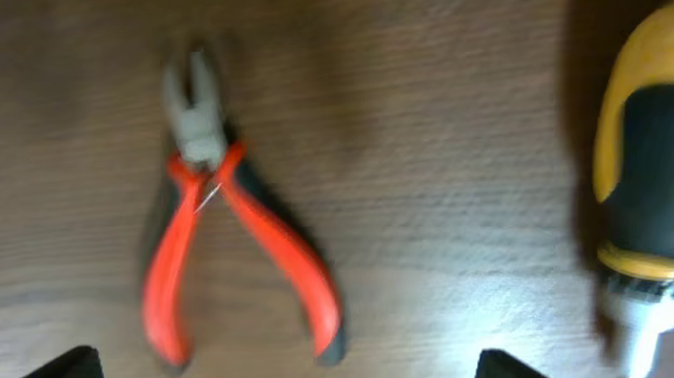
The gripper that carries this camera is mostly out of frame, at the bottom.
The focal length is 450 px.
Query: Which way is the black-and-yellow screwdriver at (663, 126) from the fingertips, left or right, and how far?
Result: The left/right displacement of the black-and-yellow screwdriver at (663, 126) relative to the tool tip is 3.4 in to the right.
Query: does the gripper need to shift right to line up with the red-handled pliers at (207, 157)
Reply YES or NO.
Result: NO
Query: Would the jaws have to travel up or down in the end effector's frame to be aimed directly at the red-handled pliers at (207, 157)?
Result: To aim directly at the red-handled pliers at (207, 157), the end effector must shift, in its own frame, up.
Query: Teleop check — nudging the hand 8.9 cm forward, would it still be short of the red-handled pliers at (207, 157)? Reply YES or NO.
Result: NO
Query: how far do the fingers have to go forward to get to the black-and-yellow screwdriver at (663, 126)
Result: The remaining forward travel before the fingers are even with the black-and-yellow screwdriver at (663, 126) is 1.2 in.
